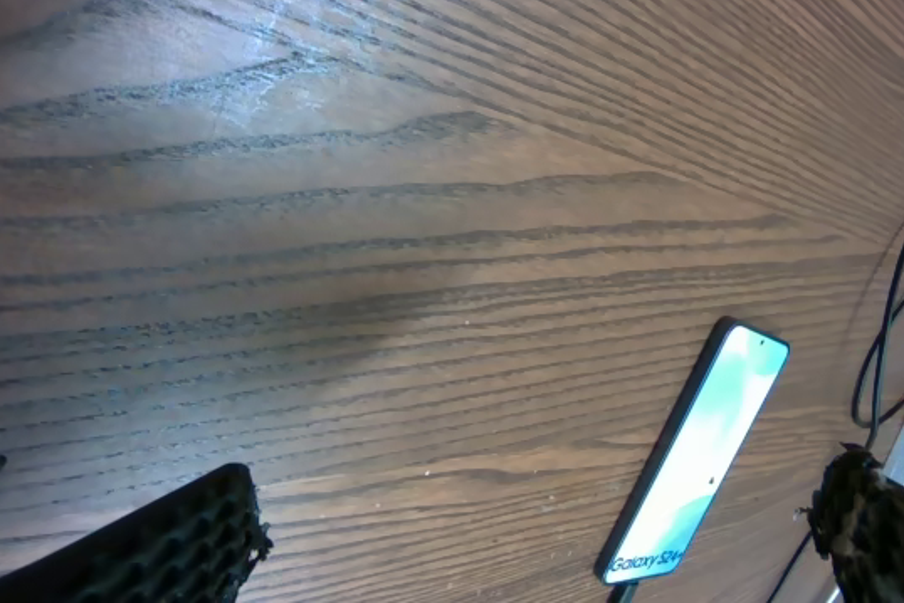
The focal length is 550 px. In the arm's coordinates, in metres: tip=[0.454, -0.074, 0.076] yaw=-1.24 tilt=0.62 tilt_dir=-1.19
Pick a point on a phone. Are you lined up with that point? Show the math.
Phone: at (701, 450)
Where the gripper would land if lowered vertically: (354, 321)
Gap right in the image ≈ 0.173 m
Gap up in the image ≈ -0.124 m
Image right, in the arm's axes = (cos(yaw), sin(yaw)) = (cos(-1.24), sin(-1.24)) = (0.325, -0.946)
Image up, in the arm's axes = (-sin(yaw), cos(yaw)) = (0.946, 0.325)
Move = gap right × image right + gap up × image up = 0.173 × (0.325, -0.946) + (-0.124) × (0.946, 0.325) = (-0.061, -0.204) m
Goal = tip + move = (0.454, -0.074) + (-0.061, -0.204) = (0.393, -0.278) m
Length of the move = √((-0.061)² + (-0.204)²) = 0.213 m
Lined up (within 0.02 m)? 0.213 ≥ 0.02, so no
